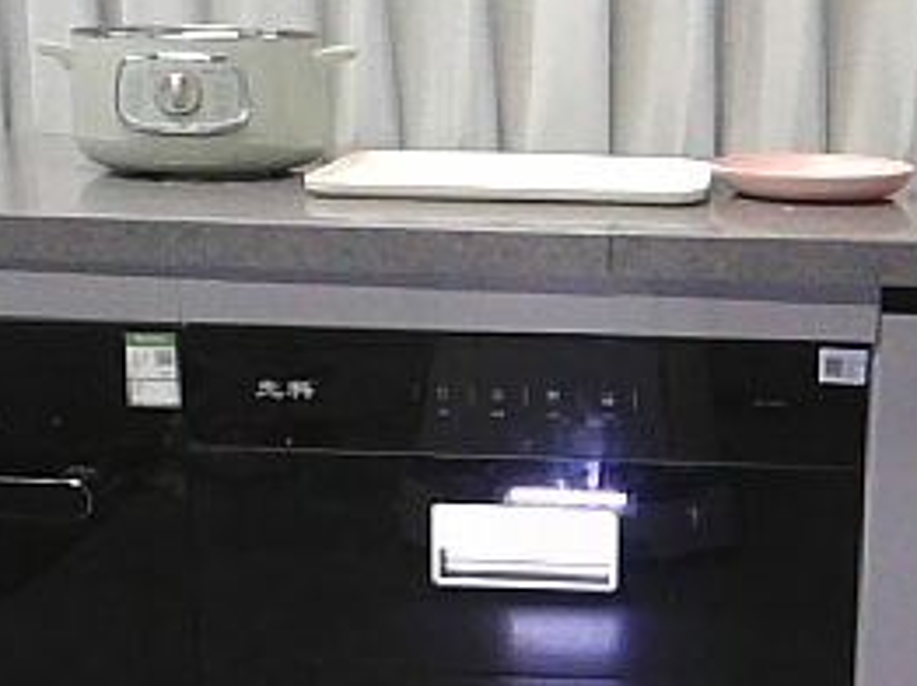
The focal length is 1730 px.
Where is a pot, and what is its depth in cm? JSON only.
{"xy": [201, 99], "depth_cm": 163.9}
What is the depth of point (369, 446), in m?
1.512
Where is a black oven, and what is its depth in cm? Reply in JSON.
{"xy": [502, 568], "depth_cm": 154.0}
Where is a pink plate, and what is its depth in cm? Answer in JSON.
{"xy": [792, 176], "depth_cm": 161.7}
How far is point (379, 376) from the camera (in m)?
1.493
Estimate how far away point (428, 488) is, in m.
1.520
